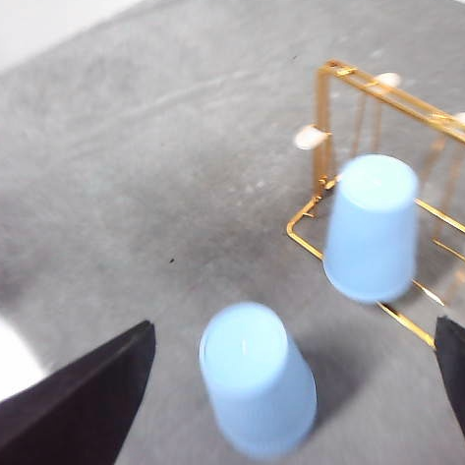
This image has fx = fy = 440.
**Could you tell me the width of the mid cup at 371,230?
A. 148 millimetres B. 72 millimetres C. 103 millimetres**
B.

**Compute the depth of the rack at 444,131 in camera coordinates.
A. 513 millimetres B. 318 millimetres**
B.

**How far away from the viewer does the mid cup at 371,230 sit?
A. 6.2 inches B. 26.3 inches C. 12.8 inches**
C.

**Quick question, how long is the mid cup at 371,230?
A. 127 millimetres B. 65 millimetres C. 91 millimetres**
A.

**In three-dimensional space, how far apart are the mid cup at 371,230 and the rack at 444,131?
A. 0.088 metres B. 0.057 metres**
A.

